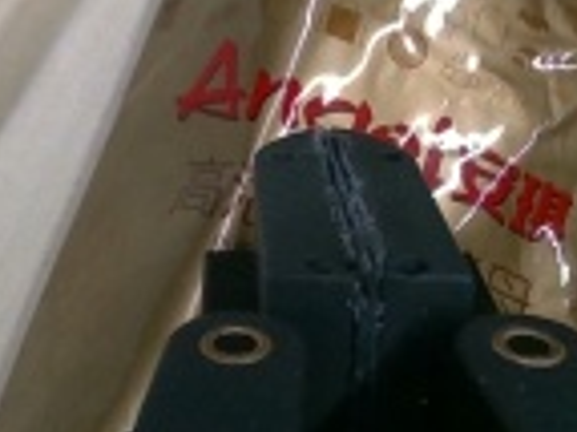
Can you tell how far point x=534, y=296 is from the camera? 0.141 m
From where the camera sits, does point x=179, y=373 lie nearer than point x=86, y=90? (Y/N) Y
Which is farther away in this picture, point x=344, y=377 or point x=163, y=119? point x=163, y=119
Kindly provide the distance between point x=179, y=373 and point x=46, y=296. 0.084 m
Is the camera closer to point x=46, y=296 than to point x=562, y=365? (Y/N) N
